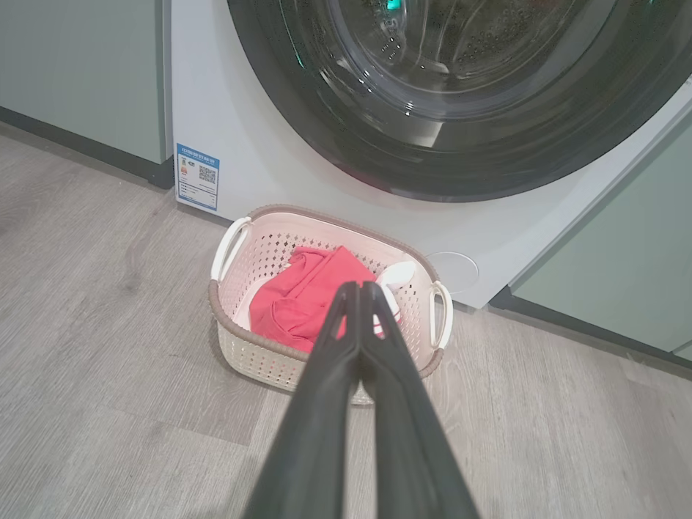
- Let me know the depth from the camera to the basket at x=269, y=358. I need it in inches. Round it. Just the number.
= 17
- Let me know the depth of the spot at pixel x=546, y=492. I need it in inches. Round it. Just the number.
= 21
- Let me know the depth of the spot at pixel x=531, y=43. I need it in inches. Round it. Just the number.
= 16
